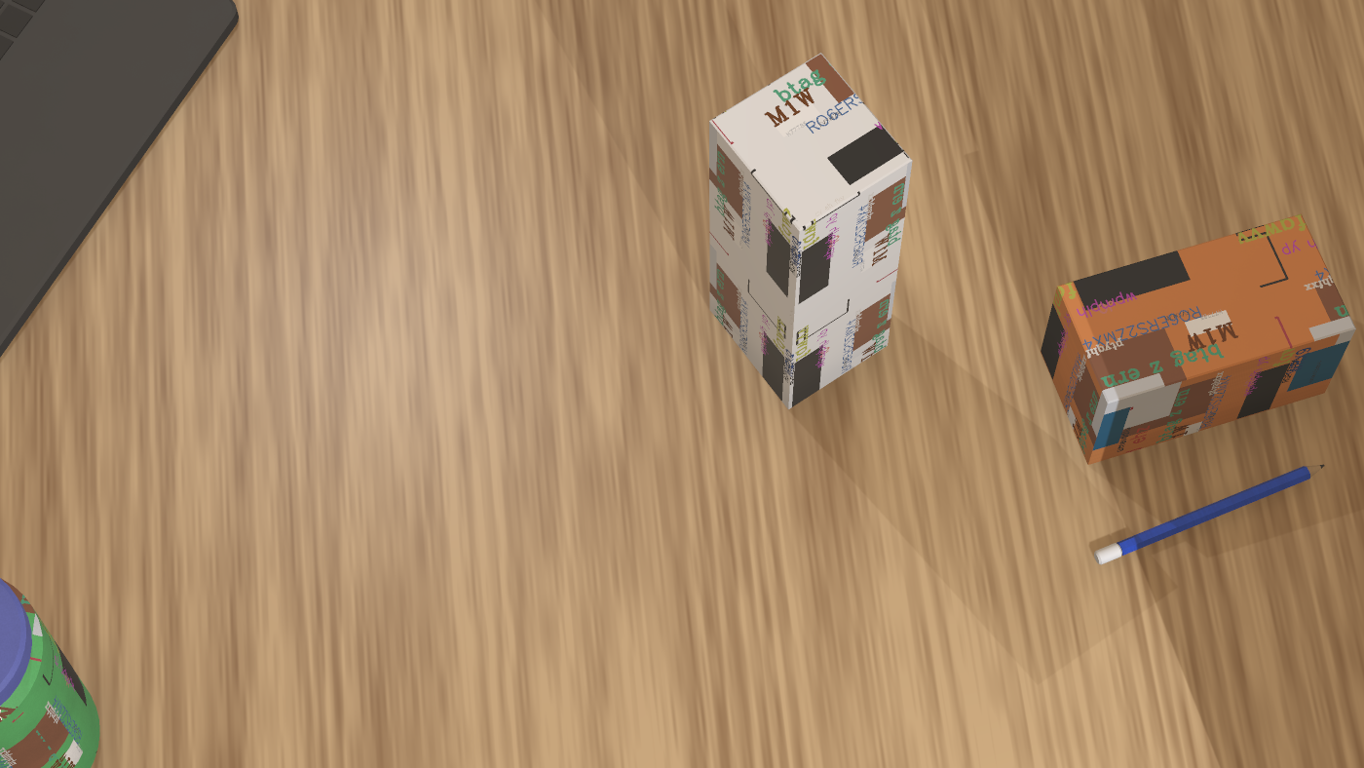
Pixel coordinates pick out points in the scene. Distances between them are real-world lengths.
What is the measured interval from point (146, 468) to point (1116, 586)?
0.501 meters

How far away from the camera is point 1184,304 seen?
133.5 cm

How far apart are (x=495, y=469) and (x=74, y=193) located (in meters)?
0.279

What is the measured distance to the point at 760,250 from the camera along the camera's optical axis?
1.287m

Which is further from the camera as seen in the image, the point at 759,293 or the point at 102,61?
the point at 102,61

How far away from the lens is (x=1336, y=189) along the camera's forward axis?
4.758 feet

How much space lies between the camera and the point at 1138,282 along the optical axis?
4.399ft

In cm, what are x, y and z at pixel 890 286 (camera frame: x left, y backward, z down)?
(-10.5, -134.6, -4.9)

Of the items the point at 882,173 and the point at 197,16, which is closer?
the point at 882,173

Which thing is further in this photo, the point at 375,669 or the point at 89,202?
the point at 89,202

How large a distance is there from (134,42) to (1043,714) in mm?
617

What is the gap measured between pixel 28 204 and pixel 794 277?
44.4cm

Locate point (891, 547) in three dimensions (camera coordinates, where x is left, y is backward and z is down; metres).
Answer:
(-0.107, -1.365, 0.083)

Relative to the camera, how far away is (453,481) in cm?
138.3

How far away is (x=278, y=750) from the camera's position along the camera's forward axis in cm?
132.3

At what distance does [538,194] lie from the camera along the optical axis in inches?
57.25

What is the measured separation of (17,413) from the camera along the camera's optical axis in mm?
1402
